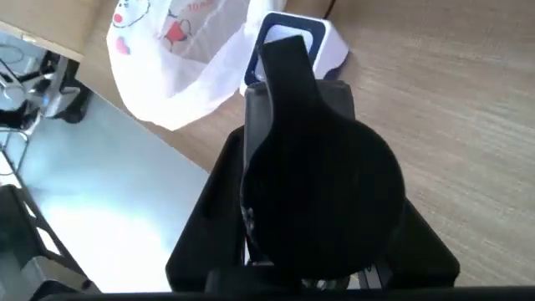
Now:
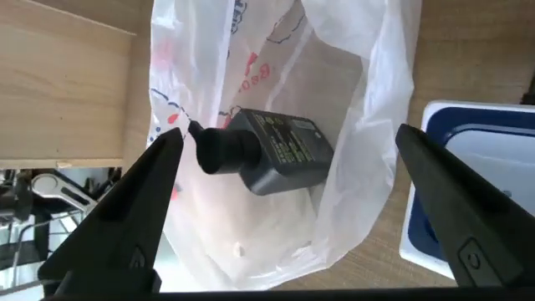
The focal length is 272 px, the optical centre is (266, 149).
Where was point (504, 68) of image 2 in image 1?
[310, 13]
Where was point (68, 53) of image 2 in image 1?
out of view
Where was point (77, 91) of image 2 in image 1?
out of view
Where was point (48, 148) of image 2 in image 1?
[18, 17]
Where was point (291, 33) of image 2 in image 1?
out of view
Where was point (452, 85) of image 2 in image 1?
hidden
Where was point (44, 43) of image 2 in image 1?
out of view
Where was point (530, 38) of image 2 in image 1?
[322, 1]
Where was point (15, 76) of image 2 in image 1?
out of view
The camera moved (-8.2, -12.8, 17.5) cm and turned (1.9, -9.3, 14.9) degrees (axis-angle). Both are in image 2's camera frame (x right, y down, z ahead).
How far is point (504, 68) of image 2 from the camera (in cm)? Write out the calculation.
Same point in image 1: (310, 13)
Lens distortion: small
Corrected for the turn = (310, 13) rotated by (-1.9, 9.3, -14.9) degrees = (319, 8)
Parallax in x = 319 - 504 = -185 px
Pixels from centre = 319 - 266 = 53 px
Depth = (focal length * move right - pixels from centre * move ahead) / parallax = (272 * (-8.2) - 53 * 17.5) / (-185) = (-2230.4 - 927.5) / (-185) = -3157.9 / (-185) = 17.1 cm
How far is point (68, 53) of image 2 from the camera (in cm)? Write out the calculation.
Same point in image 1: out of view, so can't triangulate
Depth: about 47.7 cm
